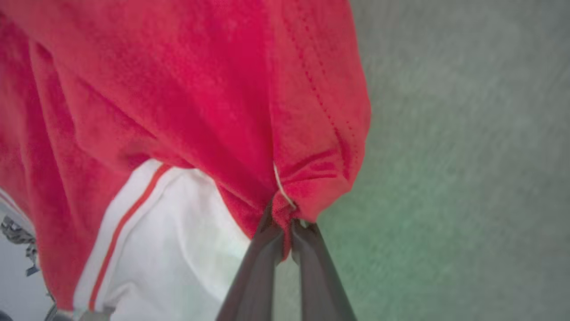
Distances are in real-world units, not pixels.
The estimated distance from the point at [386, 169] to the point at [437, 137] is 0.026m.
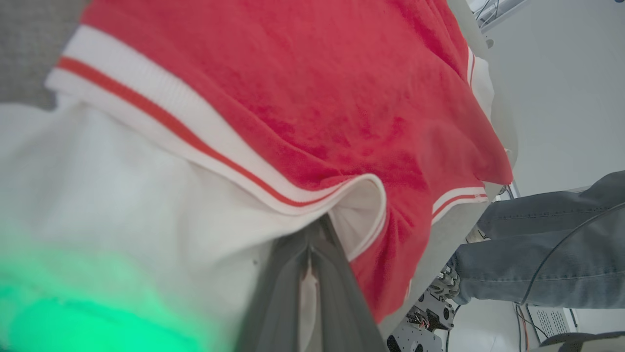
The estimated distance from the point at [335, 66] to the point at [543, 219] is 1.028m.
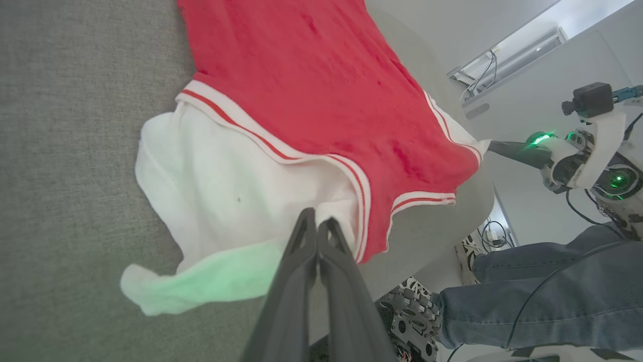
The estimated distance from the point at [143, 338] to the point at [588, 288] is 0.787m.
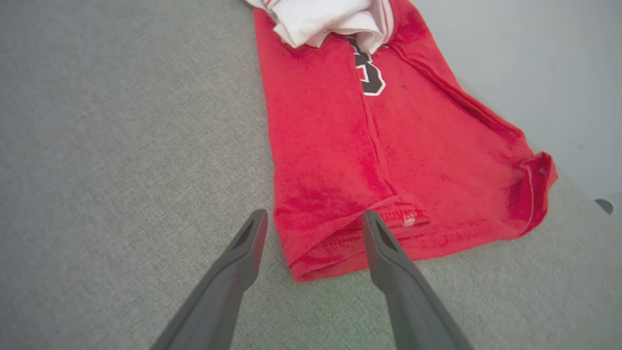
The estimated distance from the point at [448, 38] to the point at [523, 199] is 0.384m.
